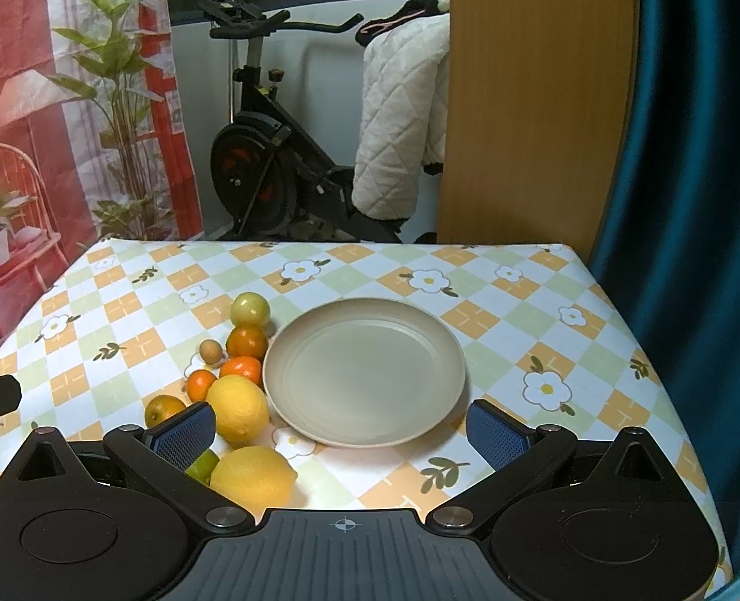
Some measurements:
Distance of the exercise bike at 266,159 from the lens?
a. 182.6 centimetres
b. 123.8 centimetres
b.
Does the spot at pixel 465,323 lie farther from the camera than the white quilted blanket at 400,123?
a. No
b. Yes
a.
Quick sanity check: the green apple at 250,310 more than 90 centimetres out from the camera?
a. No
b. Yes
a.
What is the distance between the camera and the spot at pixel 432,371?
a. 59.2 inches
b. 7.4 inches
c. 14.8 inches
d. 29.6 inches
c.
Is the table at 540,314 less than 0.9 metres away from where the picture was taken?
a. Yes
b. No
a.
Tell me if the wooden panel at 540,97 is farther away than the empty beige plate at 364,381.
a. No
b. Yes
b.
